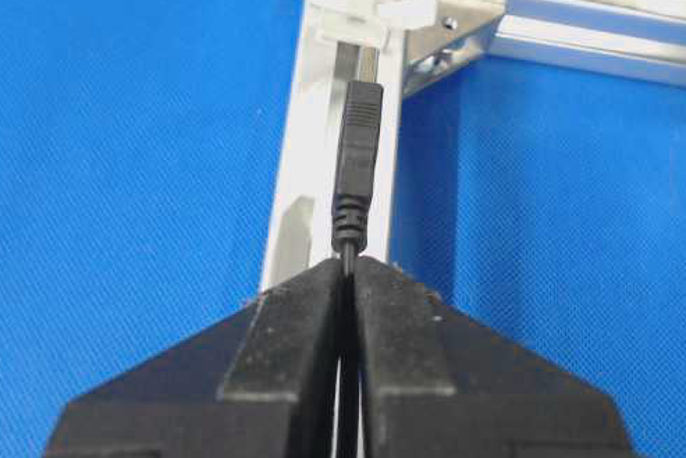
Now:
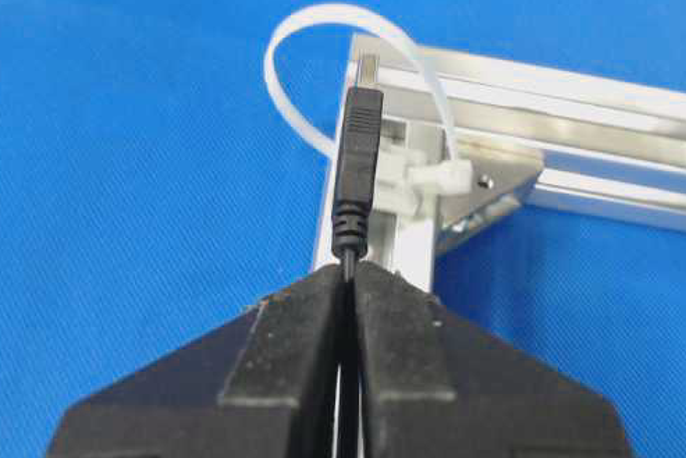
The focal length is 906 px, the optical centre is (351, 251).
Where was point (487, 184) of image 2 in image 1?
[451, 26]
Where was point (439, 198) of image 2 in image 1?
[405, 33]
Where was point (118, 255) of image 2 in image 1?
[106, 95]
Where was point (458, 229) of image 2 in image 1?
[424, 69]
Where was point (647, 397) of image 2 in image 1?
[601, 222]
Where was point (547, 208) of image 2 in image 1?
[510, 57]
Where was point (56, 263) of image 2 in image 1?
[47, 102]
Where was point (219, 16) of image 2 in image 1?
out of view
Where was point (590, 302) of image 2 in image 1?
[550, 141]
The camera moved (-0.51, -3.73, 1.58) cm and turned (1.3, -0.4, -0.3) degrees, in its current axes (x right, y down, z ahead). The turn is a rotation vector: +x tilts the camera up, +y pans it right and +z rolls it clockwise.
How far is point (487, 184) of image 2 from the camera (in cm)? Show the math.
In image 1: (451, 26)
Lens distortion: small
With the camera's turn undone = (451, 26) rotated by (-1.3, 0.4, 0.3) degrees = (458, 48)
Parallax in y = 48 - 184 = -136 px
Pixels from centre = 48 - 251 = -203 px
Depth = (focal length * move down - pixels from centre * move ahead) / parallax = (906 * (-3.73) - (-203) * 1.58) / (-136) = (-3379.38 - (-320.74)) / (-136) = -3058.64 / (-136) = 22.5 cm
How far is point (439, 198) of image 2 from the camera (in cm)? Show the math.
In image 1: (405, 33)
Lens distortion: small
With the camera's turn undone = (405, 33) rotated by (-1.3, 0.4, 0.3) degrees = (412, 55)
Parallax in y = 55 - 198 = -143 px
Pixels from centre = 55 - 251 = -196 px
Depth = (focal length * move down - pixels from centre * move ahead) / parallax = (906 * (-3.73) - (-196) * 1.58) / (-143) = (-3379.38 - (-309.68)) / (-143) = -3069.7 / (-143) = 21.5 cm
